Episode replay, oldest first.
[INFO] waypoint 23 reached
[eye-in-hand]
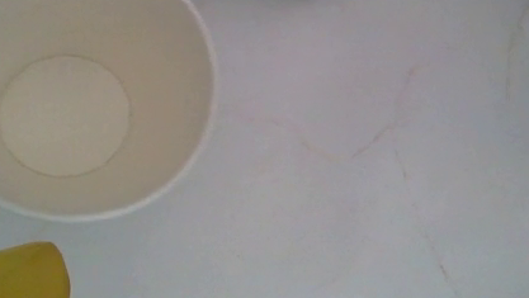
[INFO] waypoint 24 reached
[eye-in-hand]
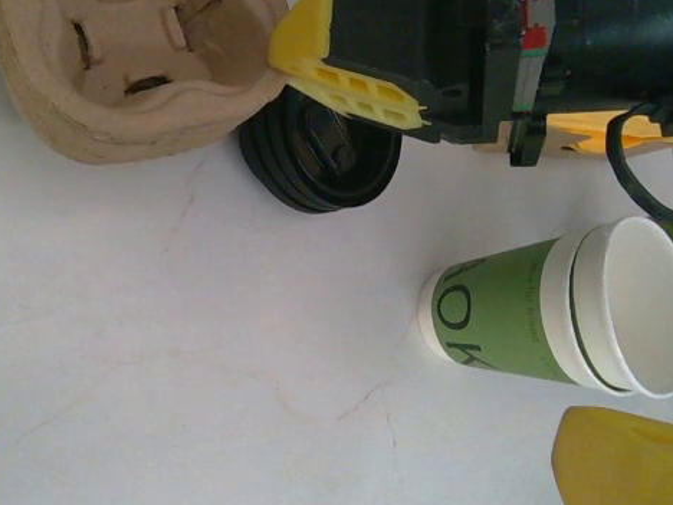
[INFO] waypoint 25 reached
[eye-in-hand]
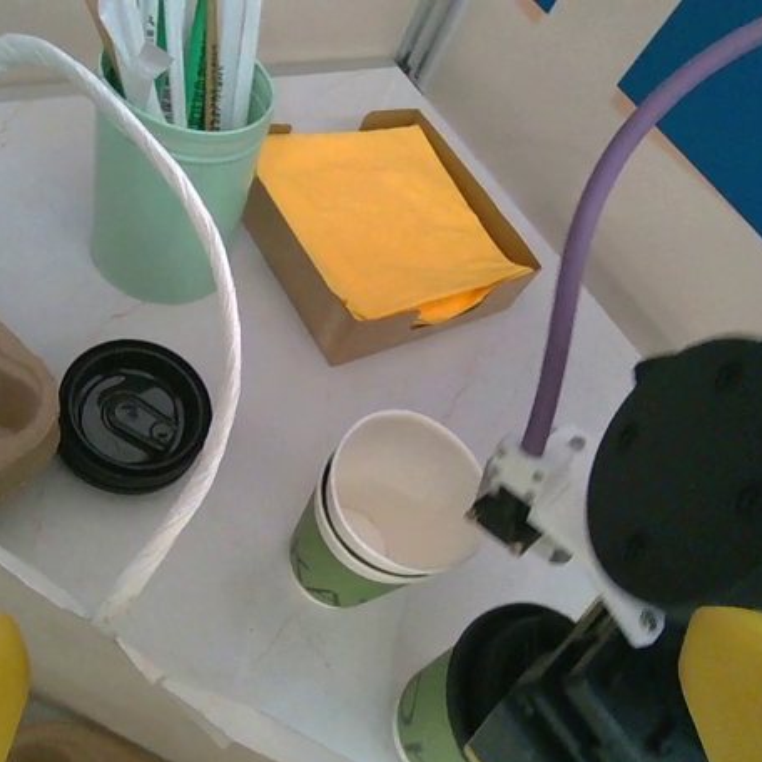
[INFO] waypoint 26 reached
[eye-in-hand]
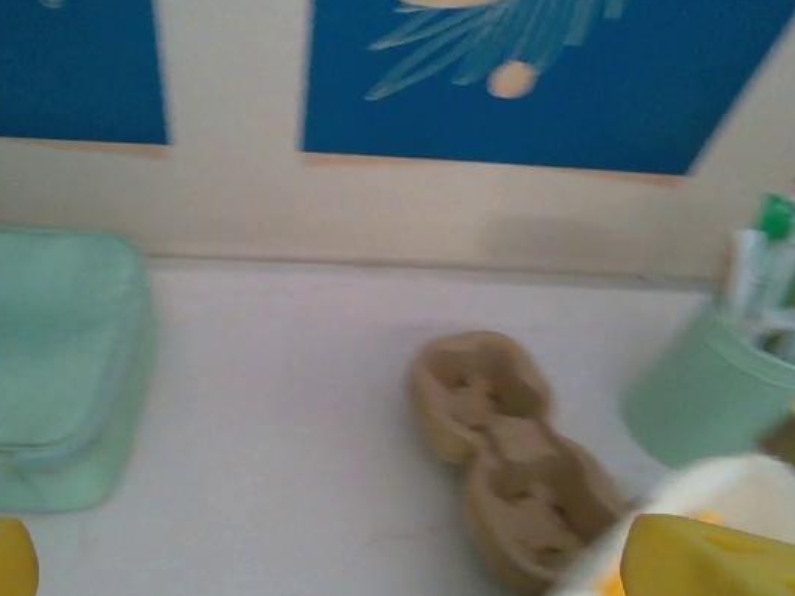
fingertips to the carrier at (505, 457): 37.4 cm
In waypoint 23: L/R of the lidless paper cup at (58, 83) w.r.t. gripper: left
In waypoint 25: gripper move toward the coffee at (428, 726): right by 4.0 cm, then down by 21.5 cm, then forward by 15.4 cm
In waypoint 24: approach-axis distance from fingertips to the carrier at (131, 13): 19.0 cm
